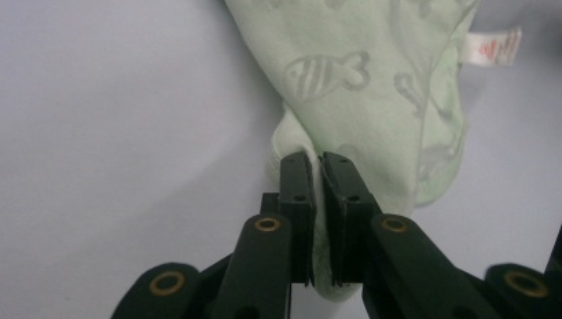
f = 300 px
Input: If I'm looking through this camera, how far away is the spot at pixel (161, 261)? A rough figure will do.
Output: 4 inches
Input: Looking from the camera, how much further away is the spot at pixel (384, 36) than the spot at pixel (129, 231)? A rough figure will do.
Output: 1 inch
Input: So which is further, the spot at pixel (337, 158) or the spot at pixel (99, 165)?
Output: the spot at pixel (99, 165)
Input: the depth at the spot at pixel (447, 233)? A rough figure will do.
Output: 6 inches
